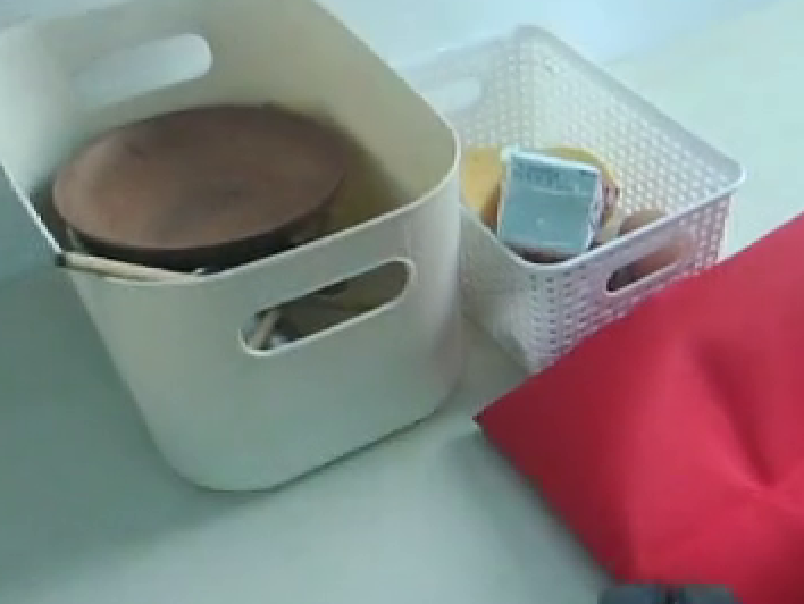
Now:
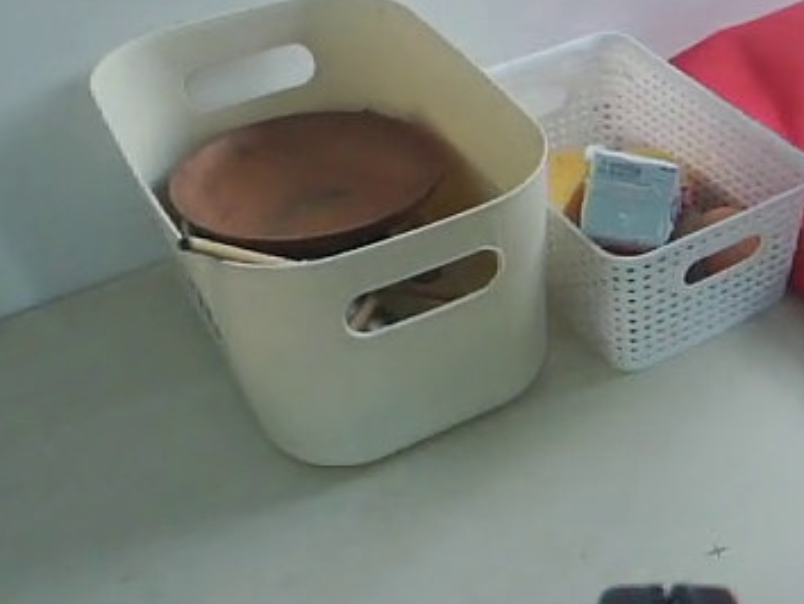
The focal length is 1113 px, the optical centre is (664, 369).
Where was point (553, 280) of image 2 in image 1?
[467, 287]
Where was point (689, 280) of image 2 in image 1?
[611, 287]
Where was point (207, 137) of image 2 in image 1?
[94, 135]
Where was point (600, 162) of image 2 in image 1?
[517, 165]
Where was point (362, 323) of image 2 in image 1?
[261, 340]
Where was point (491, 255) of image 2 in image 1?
[401, 266]
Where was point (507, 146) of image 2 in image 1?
[417, 147]
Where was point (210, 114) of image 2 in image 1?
[96, 110]
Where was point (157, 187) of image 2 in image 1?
[36, 192]
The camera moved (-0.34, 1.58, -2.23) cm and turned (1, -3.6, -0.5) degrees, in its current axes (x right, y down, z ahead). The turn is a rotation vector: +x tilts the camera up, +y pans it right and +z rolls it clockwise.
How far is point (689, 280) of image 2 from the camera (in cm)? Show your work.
Same point in image 1: (611, 287)
Lens distortion: small
Corrected for the turn = (611, 287) rotated by (-1, 3.6, 0.5) degrees = (682, 306)
Parallax in y = 306 - 280 = 26 px
Pixels from centre = 306 - 369 = -63 px
Depth = (focal length · move down - pixels from centre · move ahead) / parallax = (1113 · 1.58 - (-63) · (-2.23)) / 26 = (1758.54 - 140.49) / 26 = 1618.05 / 26 = 62.2 cm
